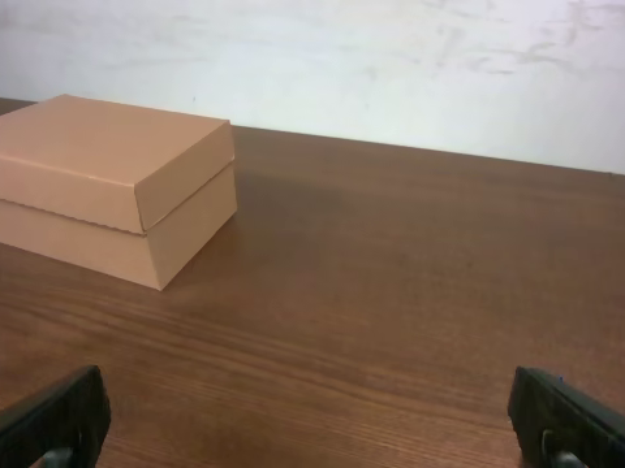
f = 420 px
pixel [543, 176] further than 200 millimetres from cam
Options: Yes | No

Yes

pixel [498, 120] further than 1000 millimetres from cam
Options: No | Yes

No

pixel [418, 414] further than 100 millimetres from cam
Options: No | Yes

Yes

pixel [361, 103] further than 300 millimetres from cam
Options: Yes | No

Yes

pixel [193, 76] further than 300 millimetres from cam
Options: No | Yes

Yes

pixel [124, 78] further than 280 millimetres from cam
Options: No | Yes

Yes

